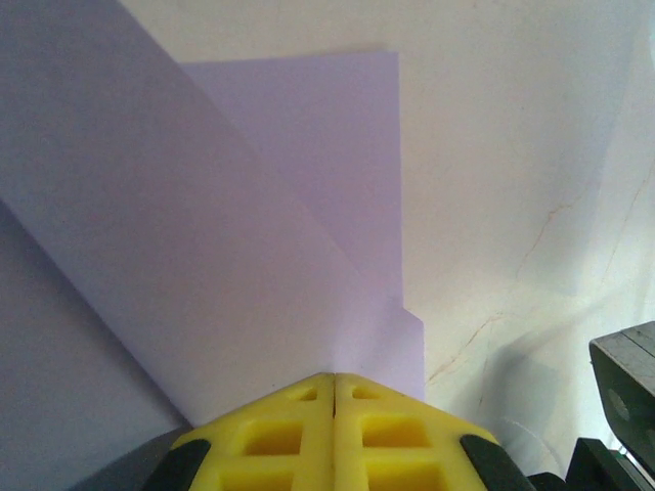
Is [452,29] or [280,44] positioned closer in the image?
[280,44]

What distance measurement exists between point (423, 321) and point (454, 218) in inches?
1.19

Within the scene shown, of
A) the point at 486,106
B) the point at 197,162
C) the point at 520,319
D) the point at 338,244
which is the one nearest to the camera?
the point at 197,162

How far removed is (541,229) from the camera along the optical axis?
0.152 m

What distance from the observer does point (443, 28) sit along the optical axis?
0.090 metres

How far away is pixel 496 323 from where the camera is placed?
5.75 inches

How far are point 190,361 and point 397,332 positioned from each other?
0.185 feet

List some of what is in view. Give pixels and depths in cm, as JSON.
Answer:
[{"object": "folded lavender-purple paper sheet", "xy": [205, 256], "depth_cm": 6.6}]

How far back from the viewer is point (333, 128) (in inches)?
3.03

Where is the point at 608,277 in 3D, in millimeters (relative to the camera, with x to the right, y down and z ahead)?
(163, 19, 232)

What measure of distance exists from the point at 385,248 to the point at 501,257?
61 mm

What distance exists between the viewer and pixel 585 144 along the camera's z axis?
161mm

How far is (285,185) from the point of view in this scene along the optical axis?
73 mm

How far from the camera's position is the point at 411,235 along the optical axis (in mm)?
101

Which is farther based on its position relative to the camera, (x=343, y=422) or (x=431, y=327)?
(x=431, y=327)

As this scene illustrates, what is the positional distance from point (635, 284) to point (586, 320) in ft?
0.311

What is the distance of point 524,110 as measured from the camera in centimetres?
12.3

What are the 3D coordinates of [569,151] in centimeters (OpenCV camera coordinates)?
(9.2, -3.6, 15.2)
